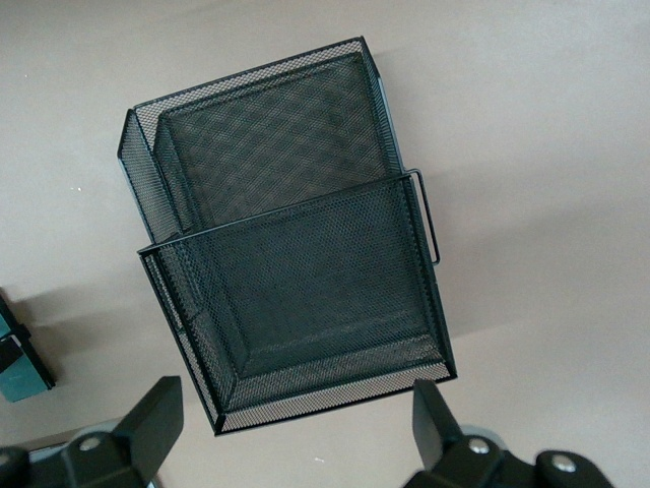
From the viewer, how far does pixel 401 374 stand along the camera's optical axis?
39.8cm

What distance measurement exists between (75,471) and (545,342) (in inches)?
22.04

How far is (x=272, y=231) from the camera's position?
490mm

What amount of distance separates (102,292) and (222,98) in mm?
299

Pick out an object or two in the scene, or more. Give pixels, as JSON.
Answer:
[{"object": "mesh basket", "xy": [294, 264]}]

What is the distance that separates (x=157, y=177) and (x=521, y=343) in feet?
1.626

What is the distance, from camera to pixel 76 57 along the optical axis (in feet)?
1.482

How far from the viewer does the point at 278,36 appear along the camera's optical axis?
1.456ft

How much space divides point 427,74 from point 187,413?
549 mm

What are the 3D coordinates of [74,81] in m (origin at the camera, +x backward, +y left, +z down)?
(-0.458, 0.298, -0.193)

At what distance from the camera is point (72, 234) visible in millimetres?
500

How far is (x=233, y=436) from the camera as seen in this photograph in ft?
1.853

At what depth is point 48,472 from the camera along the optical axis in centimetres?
10.2

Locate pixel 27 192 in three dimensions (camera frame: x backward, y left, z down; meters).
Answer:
(-0.488, 0.376, -0.066)

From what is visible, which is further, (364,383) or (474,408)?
(474,408)

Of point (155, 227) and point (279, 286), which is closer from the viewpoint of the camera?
point (155, 227)

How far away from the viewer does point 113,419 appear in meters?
0.560
